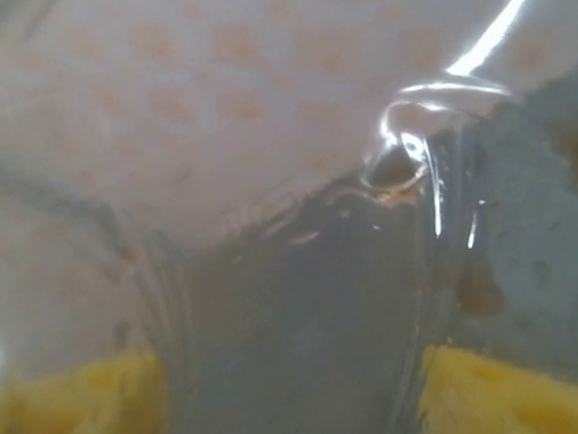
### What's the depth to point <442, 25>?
48.4 cm

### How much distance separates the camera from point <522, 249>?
44.2 cm

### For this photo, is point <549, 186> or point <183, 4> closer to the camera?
Point <549, 186>

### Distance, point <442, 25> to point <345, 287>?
28.6 cm

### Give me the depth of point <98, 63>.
61.3 cm

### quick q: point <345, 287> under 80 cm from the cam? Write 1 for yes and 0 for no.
1

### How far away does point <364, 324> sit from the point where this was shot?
54.2 cm

